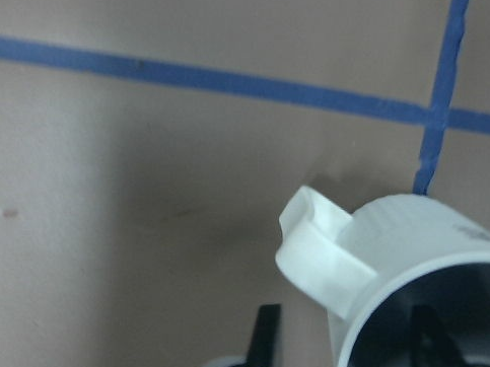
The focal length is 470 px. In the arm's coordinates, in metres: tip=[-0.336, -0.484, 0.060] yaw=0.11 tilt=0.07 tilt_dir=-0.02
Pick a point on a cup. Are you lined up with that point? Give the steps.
Cup: at (460, 255)
Going straight down, the gripper lands at: (345, 333)
Offset right in the image ≈ 0.032 m
Offset up in the image ≈ 0.032 m
Image right, in the arm's axes = (cos(yaw), sin(yaw)) = (cos(0.11), sin(0.11)) = (0.994, 0.110)
Image up, in the arm's axes = (-sin(yaw), cos(yaw)) = (-0.110, 0.994)
Move = offset right × image right + offset up × image up = 0.032 × (0.994, 0.110) + 0.032 × (-0.110, 0.994) = (0.028, 0.035) m
New position = tip + move = (-0.336, -0.484) + (0.028, 0.035) = (-0.308, -0.449) m
Distance to move = √(0.028² + 0.035²) = 0.045 m
Lined up (within 0.02 m)? 0.045 ≥ 0.02, so no
